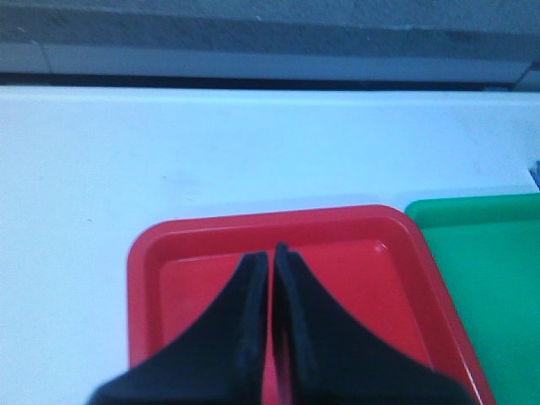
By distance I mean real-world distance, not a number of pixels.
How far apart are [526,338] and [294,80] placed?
1.176 feet

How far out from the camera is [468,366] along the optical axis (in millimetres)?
323

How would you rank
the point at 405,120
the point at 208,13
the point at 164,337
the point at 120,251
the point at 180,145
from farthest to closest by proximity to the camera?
the point at 405,120 > the point at 180,145 > the point at 208,13 > the point at 120,251 > the point at 164,337

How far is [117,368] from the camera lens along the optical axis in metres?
0.306

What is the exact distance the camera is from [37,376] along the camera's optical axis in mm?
295

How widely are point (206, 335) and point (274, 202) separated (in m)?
0.338

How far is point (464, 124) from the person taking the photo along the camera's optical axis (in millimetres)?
529

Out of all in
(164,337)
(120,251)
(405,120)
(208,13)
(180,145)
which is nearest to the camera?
(164,337)

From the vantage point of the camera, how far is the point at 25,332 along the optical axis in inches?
12.18

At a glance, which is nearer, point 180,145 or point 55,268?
point 55,268

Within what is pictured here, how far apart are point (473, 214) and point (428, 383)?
417mm

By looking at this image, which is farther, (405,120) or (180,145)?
(405,120)

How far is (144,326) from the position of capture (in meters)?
0.298

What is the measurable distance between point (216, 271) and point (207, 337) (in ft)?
0.957

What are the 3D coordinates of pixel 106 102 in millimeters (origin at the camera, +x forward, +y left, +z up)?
(440, 174, 86)

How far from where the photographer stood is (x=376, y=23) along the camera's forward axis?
43.8 cm

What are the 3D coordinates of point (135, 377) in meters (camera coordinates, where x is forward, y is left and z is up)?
(0.062, 0.020, -0.029)

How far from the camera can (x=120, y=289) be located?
13.32 inches

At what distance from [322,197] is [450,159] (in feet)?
0.577

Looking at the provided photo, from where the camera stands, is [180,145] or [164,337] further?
[180,145]

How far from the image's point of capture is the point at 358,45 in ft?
1.483

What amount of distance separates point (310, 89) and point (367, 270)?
244mm

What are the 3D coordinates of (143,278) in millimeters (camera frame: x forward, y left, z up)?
(319, 97, -72)
